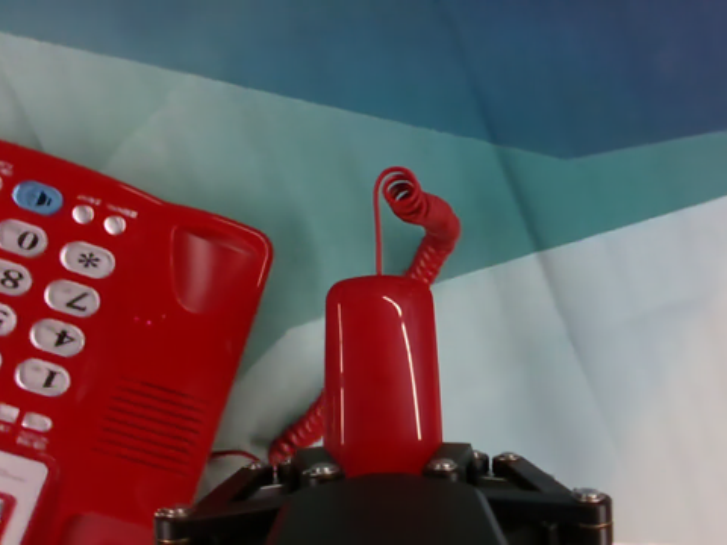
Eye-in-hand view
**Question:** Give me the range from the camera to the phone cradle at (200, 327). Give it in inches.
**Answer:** about 12.6 inches

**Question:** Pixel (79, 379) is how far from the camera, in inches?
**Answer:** about 12.1 inches

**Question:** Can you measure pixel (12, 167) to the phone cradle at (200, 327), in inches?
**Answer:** about 4.3 inches

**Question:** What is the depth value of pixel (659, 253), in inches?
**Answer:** about 14.3 inches

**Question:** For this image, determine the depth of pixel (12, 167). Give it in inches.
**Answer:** about 12.4 inches

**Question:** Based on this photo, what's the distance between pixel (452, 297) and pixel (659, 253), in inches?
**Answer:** about 4.5 inches

